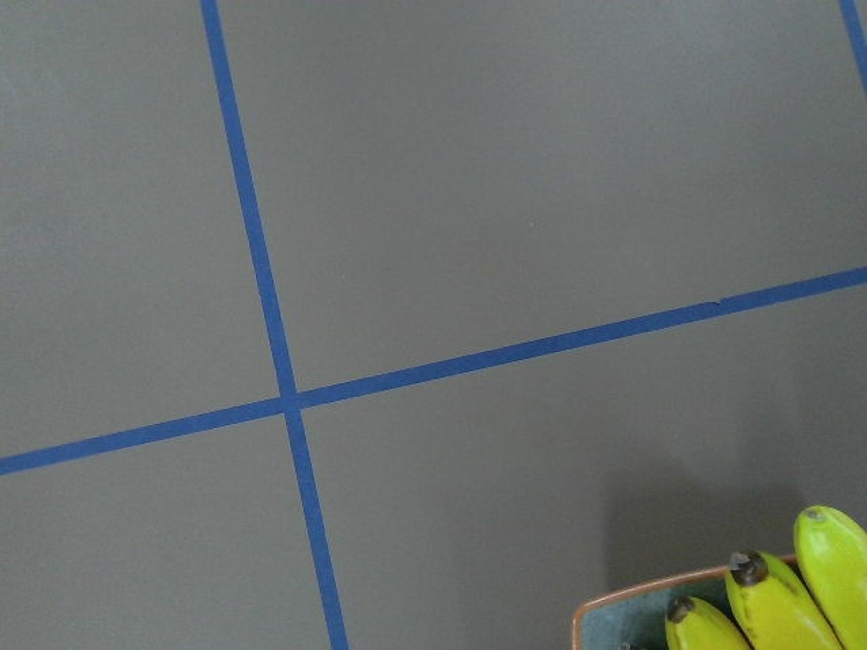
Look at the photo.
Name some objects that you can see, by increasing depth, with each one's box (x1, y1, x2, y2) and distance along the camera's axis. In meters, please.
yellow banana: [725, 551, 841, 650]; 0.292 m
yellow banana: [794, 506, 867, 650]; 0.294 m

